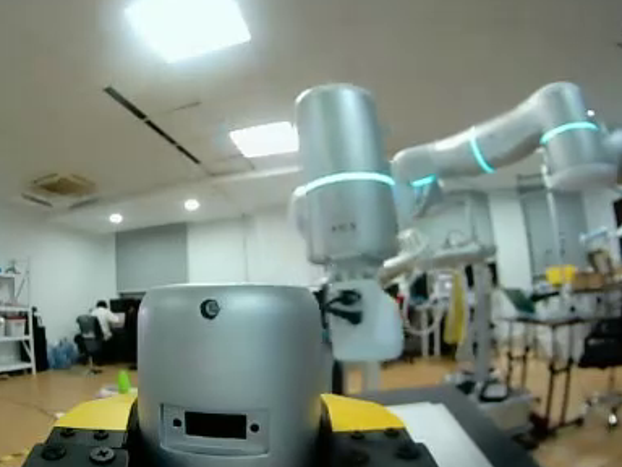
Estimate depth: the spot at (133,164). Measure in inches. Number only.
136.3
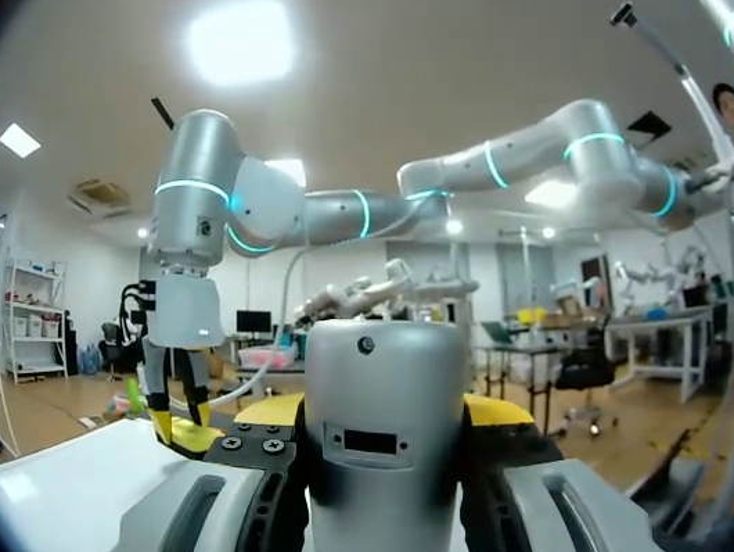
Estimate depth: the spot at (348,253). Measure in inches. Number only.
193.7
